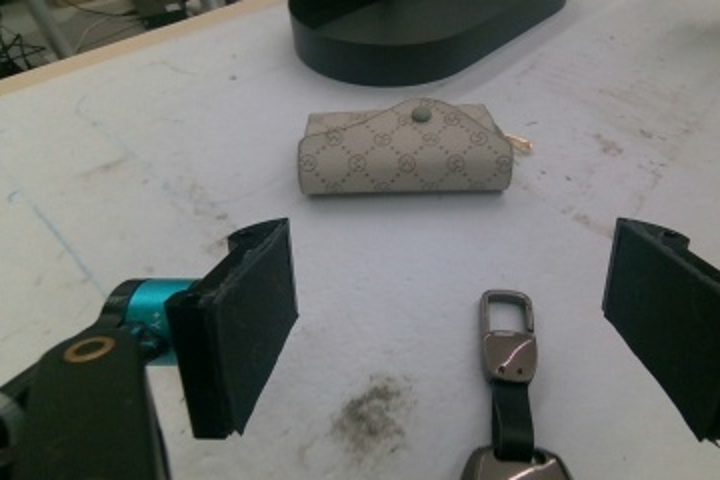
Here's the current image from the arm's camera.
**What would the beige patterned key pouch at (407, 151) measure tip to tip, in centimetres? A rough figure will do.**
11 cm, roughly.

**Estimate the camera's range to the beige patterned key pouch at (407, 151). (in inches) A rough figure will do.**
I'd say 9 in.

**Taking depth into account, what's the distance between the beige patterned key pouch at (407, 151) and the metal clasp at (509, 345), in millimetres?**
About 107 mm apart.

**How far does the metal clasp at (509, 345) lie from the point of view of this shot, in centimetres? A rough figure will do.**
It's roughly 17 cm from the lens.

